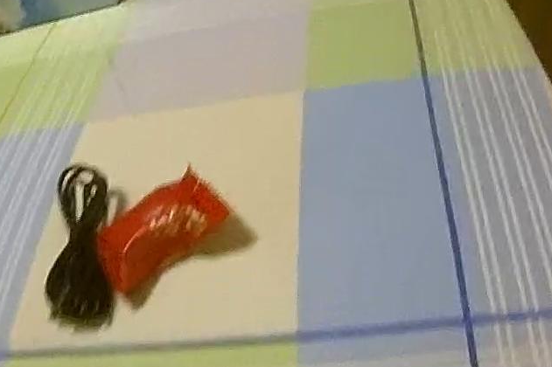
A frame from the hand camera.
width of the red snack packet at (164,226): 3.5 cm
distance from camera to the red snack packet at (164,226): 31.5 cm
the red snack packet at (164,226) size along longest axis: 6.7 cm
